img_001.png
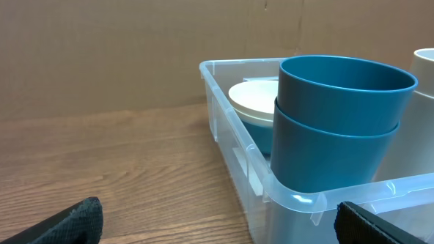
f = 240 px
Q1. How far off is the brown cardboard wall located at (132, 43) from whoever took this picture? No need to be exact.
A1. around 531 millimeters

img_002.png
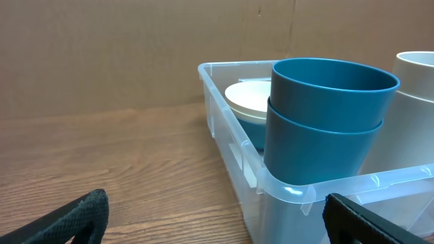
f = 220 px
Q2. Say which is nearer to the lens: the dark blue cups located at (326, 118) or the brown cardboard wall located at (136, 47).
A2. the dark blue cups

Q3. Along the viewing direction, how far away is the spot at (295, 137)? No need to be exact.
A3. around 166 millimeters

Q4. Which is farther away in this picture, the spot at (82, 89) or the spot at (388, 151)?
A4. the spot at (82, 89)

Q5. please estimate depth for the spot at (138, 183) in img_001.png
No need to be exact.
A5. around 364 millimeters

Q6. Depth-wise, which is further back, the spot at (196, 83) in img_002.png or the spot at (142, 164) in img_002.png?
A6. the spot at (196, 83) in img_002.png

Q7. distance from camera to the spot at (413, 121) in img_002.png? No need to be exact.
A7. around 214 millimeters

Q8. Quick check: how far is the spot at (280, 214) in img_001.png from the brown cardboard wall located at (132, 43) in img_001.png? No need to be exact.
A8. around 484 millimeters

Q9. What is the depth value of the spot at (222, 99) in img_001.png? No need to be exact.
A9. around 309 millimeters

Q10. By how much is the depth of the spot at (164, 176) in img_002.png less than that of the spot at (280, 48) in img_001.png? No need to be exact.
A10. 257 millimeters

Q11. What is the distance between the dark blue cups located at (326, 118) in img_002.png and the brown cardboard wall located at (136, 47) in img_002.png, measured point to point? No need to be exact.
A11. around 498 millimeters

